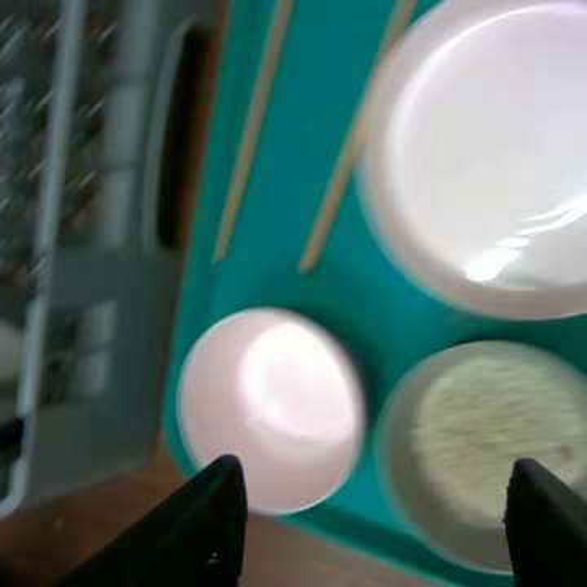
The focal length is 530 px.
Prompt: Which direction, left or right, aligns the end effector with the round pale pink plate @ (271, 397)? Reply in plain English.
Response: The round pale pink plate @ (271, 397)? left.

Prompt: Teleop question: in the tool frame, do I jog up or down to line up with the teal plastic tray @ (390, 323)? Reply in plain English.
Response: To aim directly at the teal plastic tray @ (390, 323), the end effector must shift, in its own frame, down.

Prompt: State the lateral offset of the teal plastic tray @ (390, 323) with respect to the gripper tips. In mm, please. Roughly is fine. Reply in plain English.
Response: 9 mm right or so.

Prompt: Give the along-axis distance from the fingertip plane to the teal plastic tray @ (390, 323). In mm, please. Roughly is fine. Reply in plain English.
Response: About 220 mm along the axis.

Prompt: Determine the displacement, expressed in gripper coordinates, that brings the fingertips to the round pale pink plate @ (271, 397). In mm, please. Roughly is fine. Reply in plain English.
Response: Shift 66 mm left, 130 mm down and 206 mm forward.

